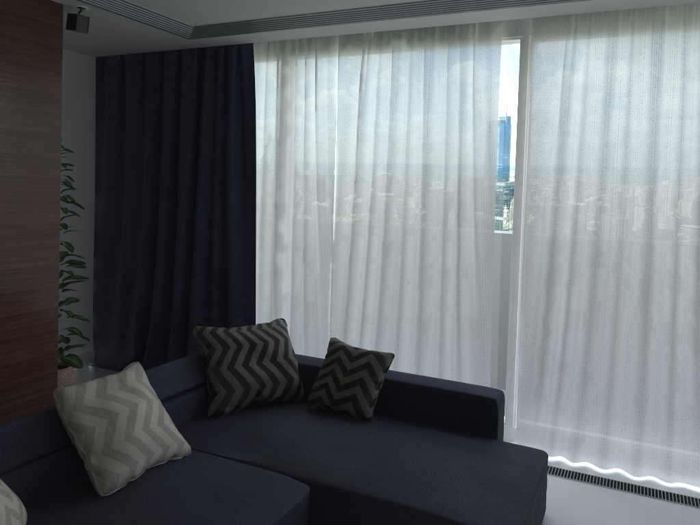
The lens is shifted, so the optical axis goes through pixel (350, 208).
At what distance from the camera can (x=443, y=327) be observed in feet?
12.6

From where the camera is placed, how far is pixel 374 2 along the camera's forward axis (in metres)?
3.28

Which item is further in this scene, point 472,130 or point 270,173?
point 270,173

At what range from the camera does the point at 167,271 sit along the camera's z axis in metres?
4.74

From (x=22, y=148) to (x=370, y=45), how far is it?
219cm

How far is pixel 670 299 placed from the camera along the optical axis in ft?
10.6

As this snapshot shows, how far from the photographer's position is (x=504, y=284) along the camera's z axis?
149 inches

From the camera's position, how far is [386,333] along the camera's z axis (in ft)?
13.2

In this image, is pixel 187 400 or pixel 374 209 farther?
pixel 374 209

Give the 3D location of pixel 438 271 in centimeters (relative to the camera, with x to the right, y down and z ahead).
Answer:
(57, 40, 388)

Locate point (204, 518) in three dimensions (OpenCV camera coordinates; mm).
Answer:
(-534, 1133, 2208)

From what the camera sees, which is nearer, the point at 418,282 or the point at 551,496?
the point at 551,496

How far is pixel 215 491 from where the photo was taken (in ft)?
7.86

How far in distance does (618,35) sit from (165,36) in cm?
290

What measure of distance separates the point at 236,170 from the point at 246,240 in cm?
52

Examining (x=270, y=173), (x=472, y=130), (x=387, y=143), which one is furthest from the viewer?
(x=270, y=173)

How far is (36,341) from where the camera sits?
344 centimetres

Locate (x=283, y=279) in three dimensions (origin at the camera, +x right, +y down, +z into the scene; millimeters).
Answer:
(-481, 510, 4358)

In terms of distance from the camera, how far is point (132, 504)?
2282 mm

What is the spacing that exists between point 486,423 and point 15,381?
2.56 m

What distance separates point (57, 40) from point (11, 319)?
1592 millimetres

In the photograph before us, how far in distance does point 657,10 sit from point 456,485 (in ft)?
8.61

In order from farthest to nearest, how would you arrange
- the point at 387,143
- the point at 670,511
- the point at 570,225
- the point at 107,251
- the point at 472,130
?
the point at 107,251 > the point at 387,143 > the point at 472,130 > the point at 570,225 > the point at 670,511
